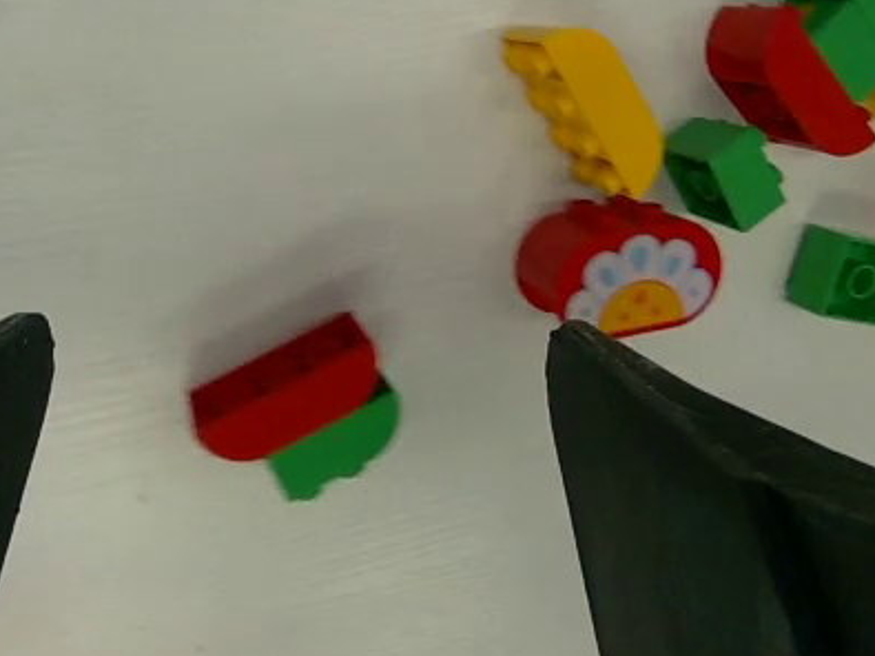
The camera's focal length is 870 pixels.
**How far away along the pointing direction is the green two-stud lego @ column 867, row 18 from the gripper fingertips, in mm?**
153 mm.

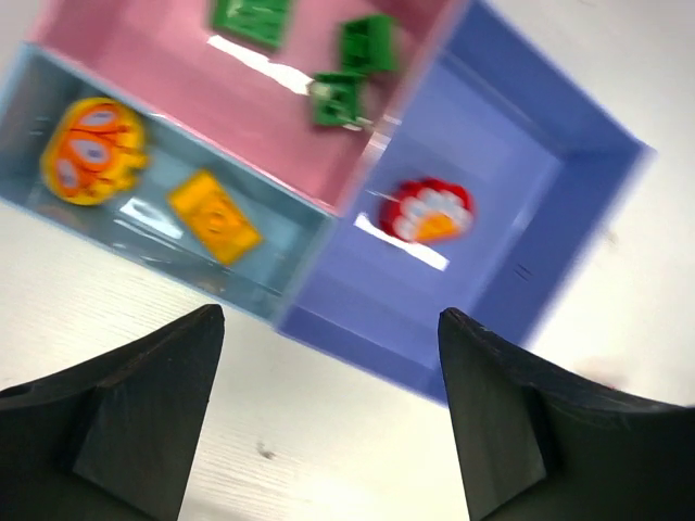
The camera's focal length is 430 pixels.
**How far away along the pointing direction is the square green lego @ column 256, row 21 from the gripper fingertips, in mm?**
193 mm.

